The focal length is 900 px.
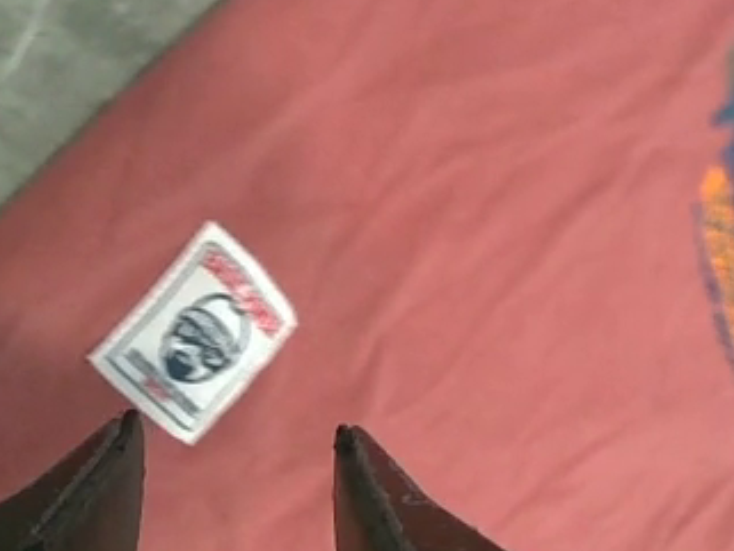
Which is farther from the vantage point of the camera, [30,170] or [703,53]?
[703,53]

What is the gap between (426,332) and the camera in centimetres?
26.1

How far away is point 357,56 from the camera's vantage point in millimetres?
210

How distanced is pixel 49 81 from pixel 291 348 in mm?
93

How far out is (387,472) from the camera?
0.117 m

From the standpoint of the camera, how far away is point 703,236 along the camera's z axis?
1.170 ft

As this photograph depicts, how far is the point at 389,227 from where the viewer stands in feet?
0.774

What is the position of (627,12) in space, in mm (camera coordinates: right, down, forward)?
(76, -77, 276)

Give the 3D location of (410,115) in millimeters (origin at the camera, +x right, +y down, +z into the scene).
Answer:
(10, -40, 228)

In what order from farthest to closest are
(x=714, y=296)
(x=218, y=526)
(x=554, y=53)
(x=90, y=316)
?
1. (x=714, y=296)
2. (x=554, y=53)
3. (x=218, y=526)
4. (x=90, y=316)

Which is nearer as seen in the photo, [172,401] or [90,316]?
[90,316]

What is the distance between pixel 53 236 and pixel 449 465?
16.5 centimetres

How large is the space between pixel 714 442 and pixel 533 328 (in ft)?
0.619

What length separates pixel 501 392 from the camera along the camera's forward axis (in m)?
0.299

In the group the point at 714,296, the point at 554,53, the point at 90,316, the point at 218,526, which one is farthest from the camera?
the point at 714,296

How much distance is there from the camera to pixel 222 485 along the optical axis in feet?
0.739

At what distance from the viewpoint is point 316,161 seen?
0.212 meters

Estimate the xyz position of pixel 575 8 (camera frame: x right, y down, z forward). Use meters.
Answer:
(0.057, -0.073, 0.258)

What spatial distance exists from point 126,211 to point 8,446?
55 mm

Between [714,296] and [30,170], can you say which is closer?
[30,170]

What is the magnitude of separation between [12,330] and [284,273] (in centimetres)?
6.8

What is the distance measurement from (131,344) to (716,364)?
30.0 centimetres

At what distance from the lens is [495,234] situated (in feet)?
0.877
